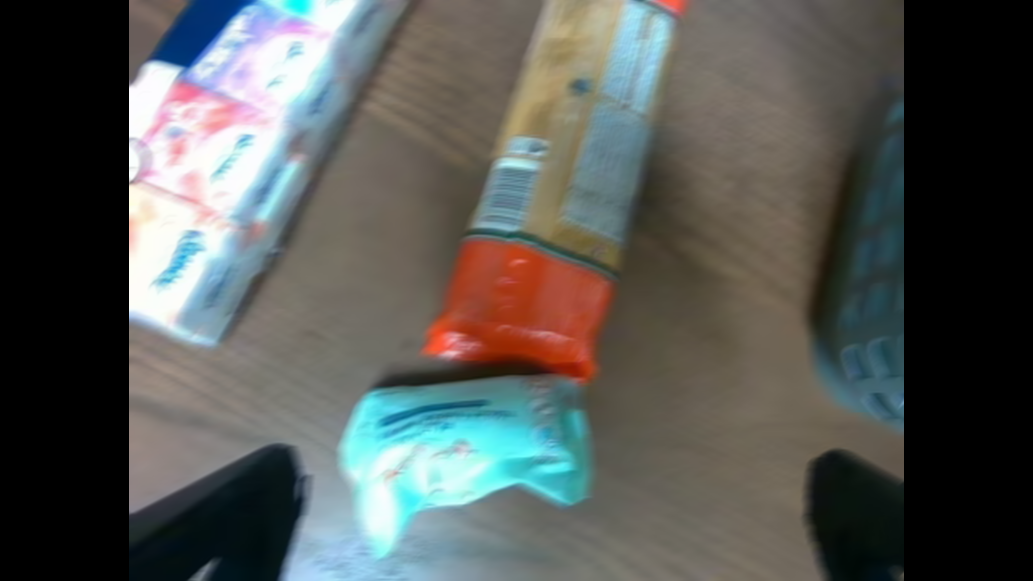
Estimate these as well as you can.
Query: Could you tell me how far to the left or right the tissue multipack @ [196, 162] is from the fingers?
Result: 16.4 cm left.
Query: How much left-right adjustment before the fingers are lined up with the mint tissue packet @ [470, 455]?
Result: 3.7 cm left.
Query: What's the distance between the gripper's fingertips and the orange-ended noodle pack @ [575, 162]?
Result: 22.6 cm.
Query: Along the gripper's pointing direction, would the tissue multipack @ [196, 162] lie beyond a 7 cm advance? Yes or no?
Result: Yes.
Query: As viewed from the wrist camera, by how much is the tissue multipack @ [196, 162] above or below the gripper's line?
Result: 2.1 cm up.
